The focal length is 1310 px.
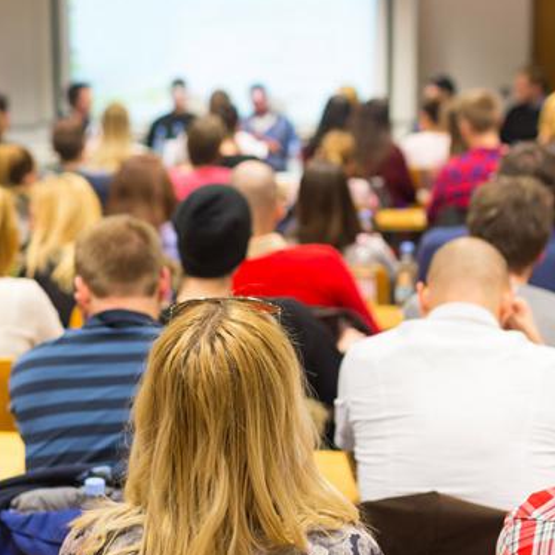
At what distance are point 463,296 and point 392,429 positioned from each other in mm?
449

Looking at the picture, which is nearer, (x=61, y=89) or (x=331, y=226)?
(x=331, y=226)

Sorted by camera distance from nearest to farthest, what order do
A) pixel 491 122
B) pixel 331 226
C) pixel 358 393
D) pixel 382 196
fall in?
1. pixel 358 393
2. pixel 331 226
3. pixel 491 122
4. pixel 382 196

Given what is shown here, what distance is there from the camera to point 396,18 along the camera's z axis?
40.9 feet

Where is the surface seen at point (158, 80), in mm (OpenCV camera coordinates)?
(-1202, -1979, 13073)

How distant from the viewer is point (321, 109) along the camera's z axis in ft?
42.1

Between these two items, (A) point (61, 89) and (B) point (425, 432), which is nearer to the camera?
(B) point (425, 432)

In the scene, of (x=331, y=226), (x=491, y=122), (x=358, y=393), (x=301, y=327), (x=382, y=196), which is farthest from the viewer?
(x=382, y=196)

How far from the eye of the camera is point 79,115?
11.6 m

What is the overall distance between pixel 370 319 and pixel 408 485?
1.30 m

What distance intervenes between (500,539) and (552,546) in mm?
120

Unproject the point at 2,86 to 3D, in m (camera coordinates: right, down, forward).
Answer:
(-2.85, -1.97, 13.37)

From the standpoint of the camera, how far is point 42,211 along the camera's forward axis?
516cm

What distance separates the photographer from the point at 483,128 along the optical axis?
7275 millimetres

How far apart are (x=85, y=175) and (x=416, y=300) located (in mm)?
3039

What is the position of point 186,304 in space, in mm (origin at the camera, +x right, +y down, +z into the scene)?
(-151, 45, 2161)

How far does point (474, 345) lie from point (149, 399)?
3.89 ft

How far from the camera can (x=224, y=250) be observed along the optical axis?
3813 millimetres

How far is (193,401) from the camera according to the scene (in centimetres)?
192

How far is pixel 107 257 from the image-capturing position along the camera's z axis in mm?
3389

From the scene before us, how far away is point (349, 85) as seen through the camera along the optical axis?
39.8 feet

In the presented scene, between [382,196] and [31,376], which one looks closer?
[31,376]

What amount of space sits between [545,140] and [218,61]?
5379mm
